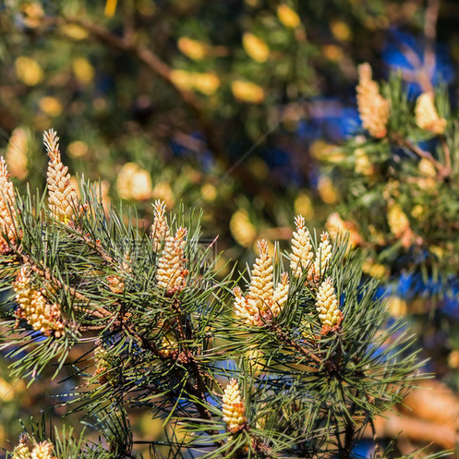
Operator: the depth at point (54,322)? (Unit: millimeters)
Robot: Its depth is about 481 mm.
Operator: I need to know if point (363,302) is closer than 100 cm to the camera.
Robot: Yes.
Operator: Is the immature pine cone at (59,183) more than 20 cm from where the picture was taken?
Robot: Yes.
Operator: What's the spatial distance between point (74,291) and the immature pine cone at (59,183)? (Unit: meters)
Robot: Roughly 0.050 m.
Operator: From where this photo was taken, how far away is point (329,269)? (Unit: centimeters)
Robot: The depth is 50.7 cm.
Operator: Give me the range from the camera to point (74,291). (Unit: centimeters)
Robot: 49.1 cm, roughly.
